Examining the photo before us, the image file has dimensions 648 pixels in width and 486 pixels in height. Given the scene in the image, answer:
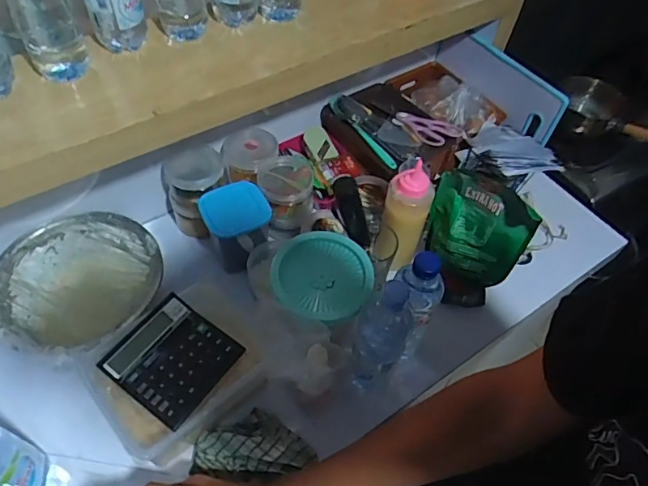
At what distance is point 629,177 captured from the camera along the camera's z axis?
1.177m

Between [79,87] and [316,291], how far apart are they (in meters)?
0.392

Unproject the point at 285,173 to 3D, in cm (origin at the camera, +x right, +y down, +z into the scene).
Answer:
(-6.4, -11.5, 81.7)

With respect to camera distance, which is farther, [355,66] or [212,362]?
[355,66]

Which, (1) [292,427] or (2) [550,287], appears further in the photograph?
(2) [550,287]

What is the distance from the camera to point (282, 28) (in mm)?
716

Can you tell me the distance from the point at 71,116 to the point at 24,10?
4.64 inches

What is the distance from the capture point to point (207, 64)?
65.9 centimetres

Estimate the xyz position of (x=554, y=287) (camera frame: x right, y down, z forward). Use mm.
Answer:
(409, 78, 871)

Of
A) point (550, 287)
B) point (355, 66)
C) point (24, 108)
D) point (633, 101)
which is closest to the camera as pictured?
point (24, 108)

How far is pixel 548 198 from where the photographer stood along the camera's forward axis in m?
0.948

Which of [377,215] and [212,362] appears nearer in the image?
[212,362]

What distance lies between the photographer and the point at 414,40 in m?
0.772

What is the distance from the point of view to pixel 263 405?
0.672 m

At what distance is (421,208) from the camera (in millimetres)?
712

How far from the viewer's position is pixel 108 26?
613 millimetres

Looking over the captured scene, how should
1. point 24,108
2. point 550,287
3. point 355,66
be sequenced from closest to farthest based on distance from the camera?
point 24,108 < point 355,66 < point 550,287

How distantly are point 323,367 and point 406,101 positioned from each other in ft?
1.856

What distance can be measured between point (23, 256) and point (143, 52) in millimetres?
339

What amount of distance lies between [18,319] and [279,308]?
0.361m

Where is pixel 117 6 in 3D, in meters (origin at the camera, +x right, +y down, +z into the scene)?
(-0.251, -0.286, 0.596)

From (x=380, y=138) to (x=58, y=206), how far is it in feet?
1.733

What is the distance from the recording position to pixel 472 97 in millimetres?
941
